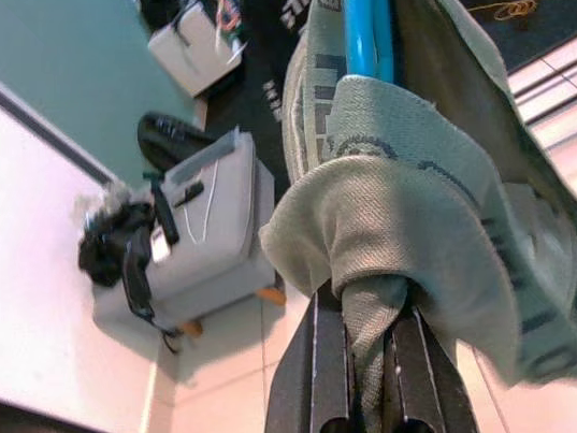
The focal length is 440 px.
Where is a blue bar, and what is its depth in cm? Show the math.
Pixel: (366, 26)
Edges: (345, 31), (391, 29)
Size in pixels = sqrt((391 - 345)^2 + (31 - 29)^2) = 46 px
Physical size: about 1.2 cm
Distance from the camera = focal length * physical size / size in pixels = 440 * 1.2 / 46 = 11.5 cm
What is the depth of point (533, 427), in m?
0.763
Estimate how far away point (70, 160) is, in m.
1.264
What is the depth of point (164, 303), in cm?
106.4
